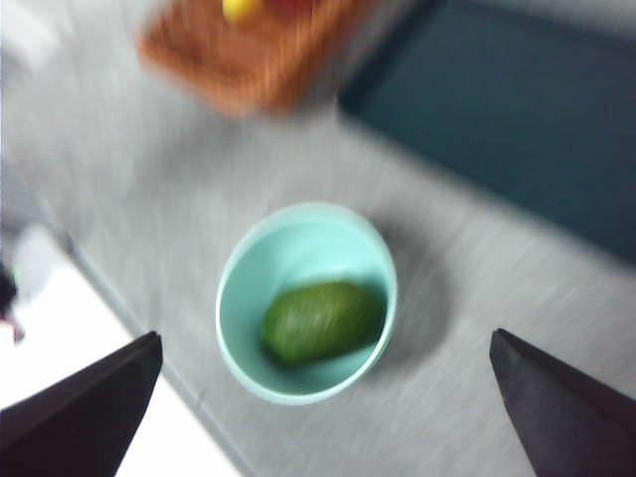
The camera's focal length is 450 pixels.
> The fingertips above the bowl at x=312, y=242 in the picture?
no
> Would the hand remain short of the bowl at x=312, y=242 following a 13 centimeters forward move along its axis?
yes
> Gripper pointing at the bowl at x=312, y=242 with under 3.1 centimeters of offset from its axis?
no
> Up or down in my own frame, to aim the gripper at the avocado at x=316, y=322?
down
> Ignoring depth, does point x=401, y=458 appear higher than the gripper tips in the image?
no
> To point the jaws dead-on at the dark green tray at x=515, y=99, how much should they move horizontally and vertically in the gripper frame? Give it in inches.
right 5.4 inches, up 1.8 inches
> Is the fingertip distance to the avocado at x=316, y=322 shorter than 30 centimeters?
yes
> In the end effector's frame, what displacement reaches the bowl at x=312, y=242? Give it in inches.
left 0.4 inches, down 1.7 inches, forward 7.2 inches
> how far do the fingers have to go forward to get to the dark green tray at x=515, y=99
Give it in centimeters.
about 23.7 centimeters
